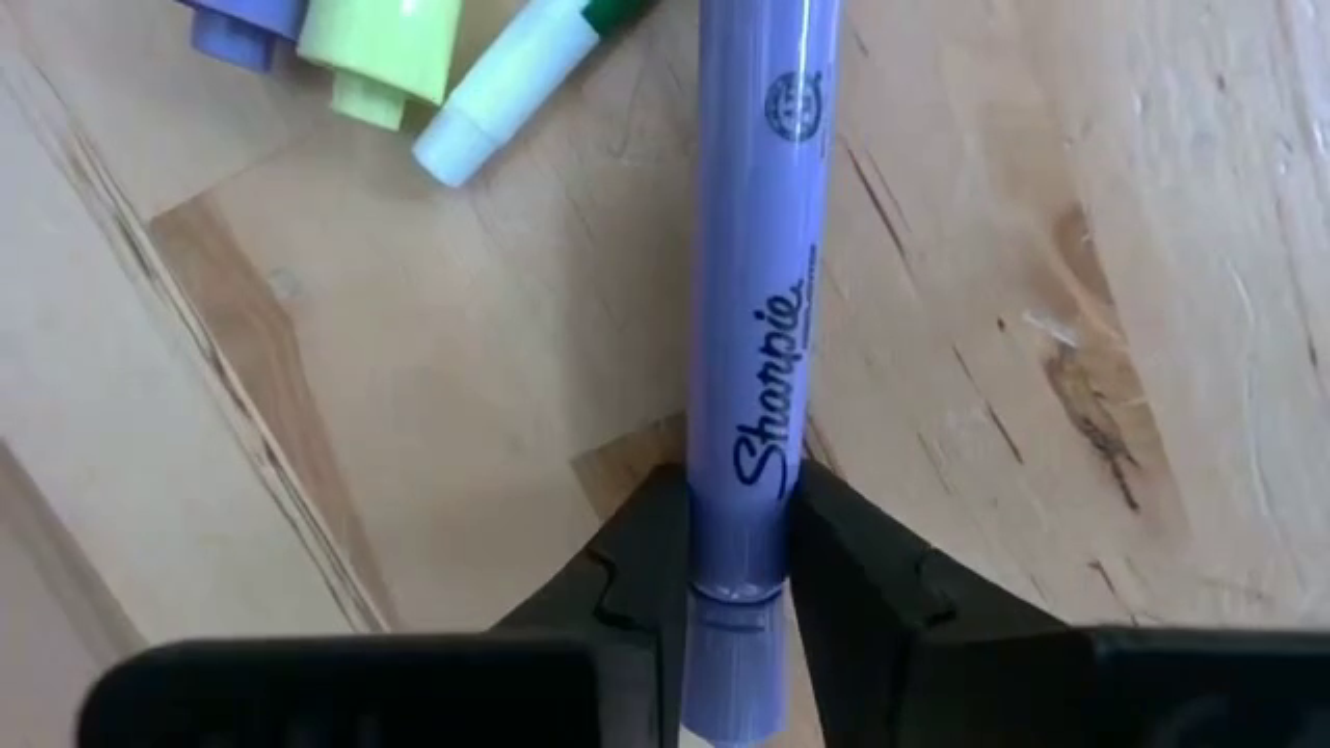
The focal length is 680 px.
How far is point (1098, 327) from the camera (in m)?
0.091
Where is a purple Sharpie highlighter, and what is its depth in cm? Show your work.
Location: (751, 248)
Edges: (691, 371), (807, 374)
Span in pixels = √((807 - 691)² + (374 - 371)²) = 116 px
True span ≈ 1.4 cm
Distance from the camera = focal length × true span / span in pixels = 680 × 1.4 / 116 = 8.2 cm
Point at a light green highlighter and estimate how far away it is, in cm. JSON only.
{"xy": [385, 50], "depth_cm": 7.4}
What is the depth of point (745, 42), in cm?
7.0
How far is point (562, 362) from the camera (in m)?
0.094
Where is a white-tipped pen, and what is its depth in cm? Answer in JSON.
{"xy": [510, 94], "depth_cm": 8.1}
